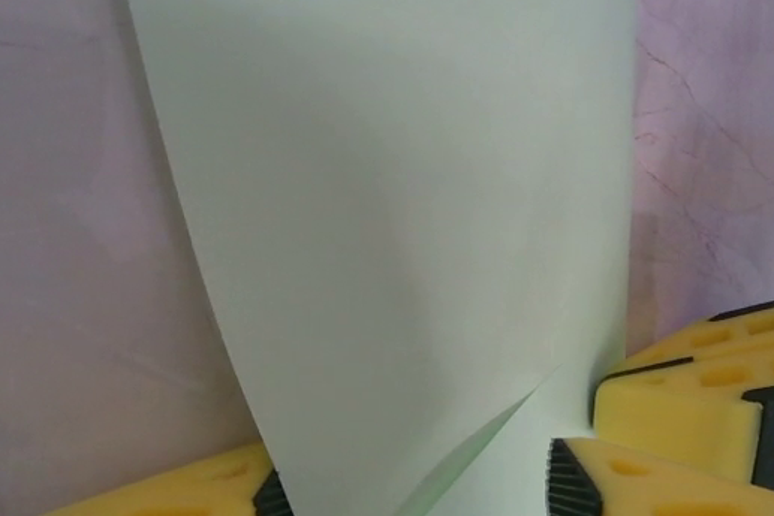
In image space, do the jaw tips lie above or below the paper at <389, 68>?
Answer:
below
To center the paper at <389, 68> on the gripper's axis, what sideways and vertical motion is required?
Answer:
left: 0.6 cm and up: 5.7 cm
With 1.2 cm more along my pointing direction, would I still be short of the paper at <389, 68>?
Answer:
yes
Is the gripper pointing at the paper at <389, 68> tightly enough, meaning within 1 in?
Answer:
no
